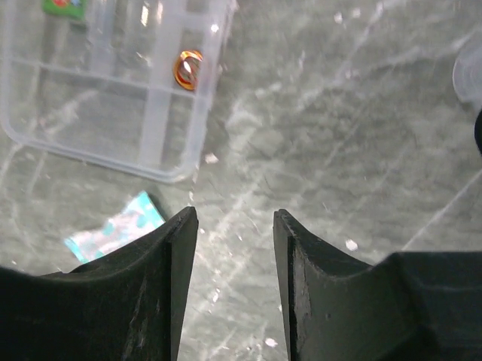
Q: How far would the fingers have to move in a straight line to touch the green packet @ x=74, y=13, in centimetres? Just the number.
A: 17.4
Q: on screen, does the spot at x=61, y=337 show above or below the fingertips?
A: below
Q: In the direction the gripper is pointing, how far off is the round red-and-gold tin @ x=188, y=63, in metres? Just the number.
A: 0.108
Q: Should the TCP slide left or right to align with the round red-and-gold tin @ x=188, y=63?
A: left
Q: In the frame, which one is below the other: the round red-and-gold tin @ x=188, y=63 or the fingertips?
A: the fingertips
